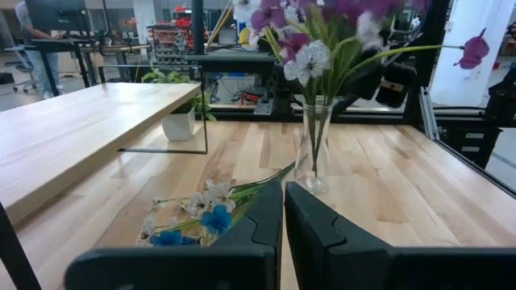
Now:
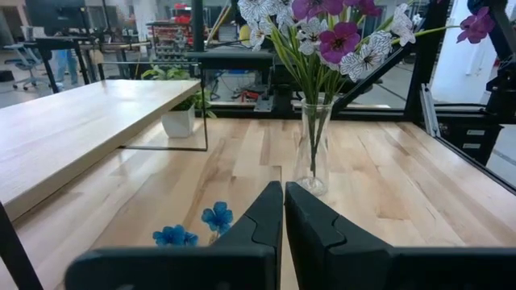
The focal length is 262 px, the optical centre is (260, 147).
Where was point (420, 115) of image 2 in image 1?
[419, 118]
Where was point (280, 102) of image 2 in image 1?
[279, 105]
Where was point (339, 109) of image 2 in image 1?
[338, 113]
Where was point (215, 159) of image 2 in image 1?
[215, 161]
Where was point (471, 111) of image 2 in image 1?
[470, 114]
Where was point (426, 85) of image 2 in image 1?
[425, 89]
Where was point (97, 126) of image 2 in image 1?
[98, 129]
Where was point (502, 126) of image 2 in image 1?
[501, 130]
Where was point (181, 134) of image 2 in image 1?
[181, 137]
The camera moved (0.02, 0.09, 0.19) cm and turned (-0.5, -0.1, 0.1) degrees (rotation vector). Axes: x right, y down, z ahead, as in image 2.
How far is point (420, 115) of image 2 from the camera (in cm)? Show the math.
In image 1: (419, 118)
Lens distortion: small
Without the rotation = (419, 118) rotated by (0.5, 0.1, -0.1) degrees = (420, 115)
Parallax in x = 420 - 420 = 0 px, too small to triangulate
Depth ≈ 81.5 cm
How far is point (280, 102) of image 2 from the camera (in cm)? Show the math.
In image 1: (279, 105)
Lens distortion: small
Without the rotation = (279, 105) rotated by (0.5, 0.1, -0.1) degrees = (279, 103)
Parallax in x = 279 - 280 = -1 px, too small to triangulate
Depth ≈ 78.9 cm
